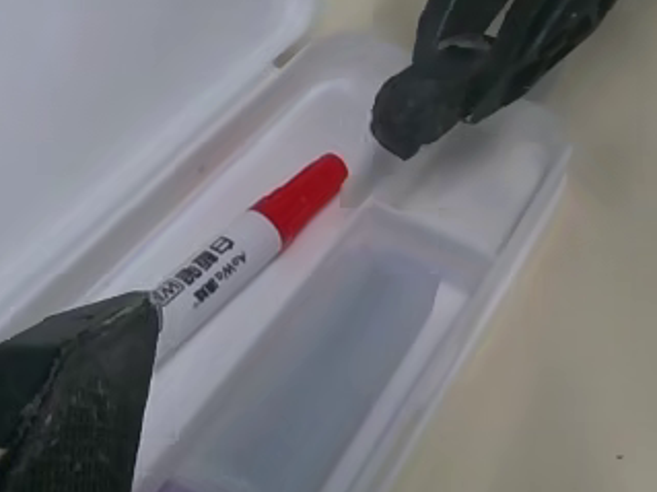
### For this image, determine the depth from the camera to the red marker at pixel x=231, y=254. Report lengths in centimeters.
Maybe 20.4 cm.

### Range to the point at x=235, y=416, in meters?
Roughly 0.182 m.

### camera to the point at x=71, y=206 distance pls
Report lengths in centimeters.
The camera is 20.4 cm from the point at x=71, y=206.

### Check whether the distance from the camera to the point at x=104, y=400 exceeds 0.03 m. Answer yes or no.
yes

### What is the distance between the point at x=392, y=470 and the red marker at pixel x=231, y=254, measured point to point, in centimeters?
It comes to 6.7 cm.

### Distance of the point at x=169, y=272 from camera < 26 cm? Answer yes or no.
yes

